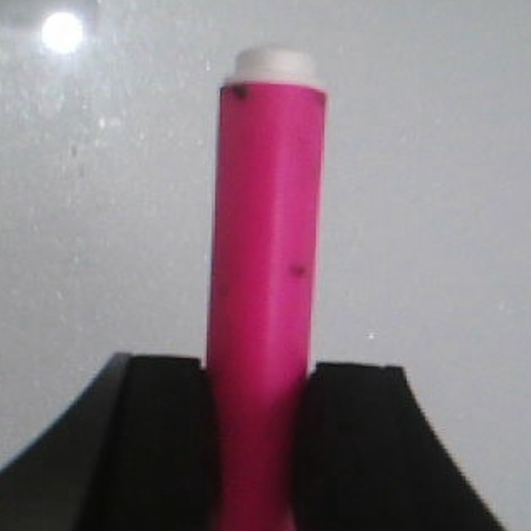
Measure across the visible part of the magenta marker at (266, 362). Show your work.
True size ≈ 1.4 cm
Opposite edges: (207, 360), (307, 365)
Size in the image = √((307 - 207)² + (365 - 360)²) = 100 px
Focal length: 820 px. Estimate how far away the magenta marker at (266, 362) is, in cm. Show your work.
Depth = focal length × true size / size in the image = 820 × 1.4 / 100 = 11.5 cm
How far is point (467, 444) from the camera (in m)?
0.217
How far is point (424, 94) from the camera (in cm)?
23.4
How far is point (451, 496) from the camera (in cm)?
8.7
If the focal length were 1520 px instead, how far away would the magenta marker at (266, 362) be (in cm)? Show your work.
Depth = focal length × true size / size in the image = 1520 × 1.4 / 100 = 21.3 cm
